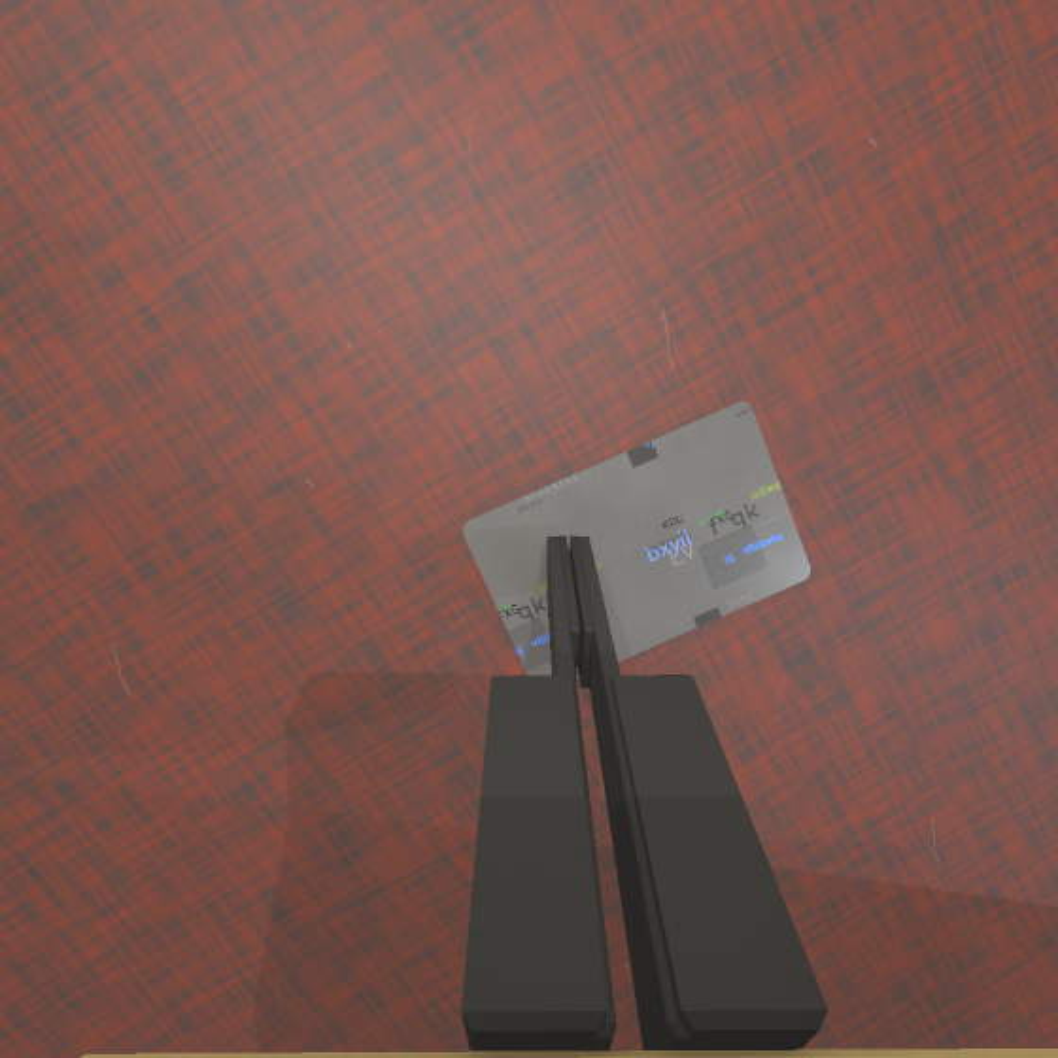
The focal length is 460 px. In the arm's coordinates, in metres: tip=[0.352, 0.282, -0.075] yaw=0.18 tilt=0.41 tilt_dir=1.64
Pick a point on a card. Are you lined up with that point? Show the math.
Card: pixel (652, 537)
Going straight down, the gripper lands at: (565, 559)
Offset right in the image ≈ 0.024 m
Offset up in the image ≈ 0.006 m
Image right, in the arm's axes = (cos(yaw), sin(yaw)) = (cos(0.18), sin(0.18)) = (0.984, 0.179)
Image up, in the arm's axes = (-sin(yaw), cos(yaw)) = (-0.179, 0.984)
Move = offset right × image right + offset up × image up = 0.024 × (0.984, 0.179) + 0.006 × (-0.179, 0.984) = (0.023, 0.010) m
Goal = tip + move = (0.352, 0.282) + (0.023, 0.010) = (0.375, 0.292) m
Length of the move = √(0.023² + 0.010²) = 0.025 m
Lined up (within 0.02 m)? 0.025 ≥ 0.02, so no
